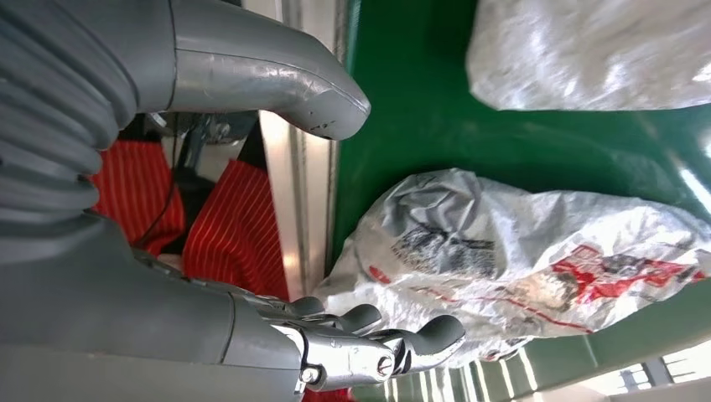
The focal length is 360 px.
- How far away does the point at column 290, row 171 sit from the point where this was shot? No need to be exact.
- 25 centimeters
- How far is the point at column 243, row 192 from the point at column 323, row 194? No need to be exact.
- 42 centimeters
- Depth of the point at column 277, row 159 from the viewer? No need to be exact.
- 24 centimeters
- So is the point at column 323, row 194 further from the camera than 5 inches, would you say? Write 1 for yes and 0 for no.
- 1
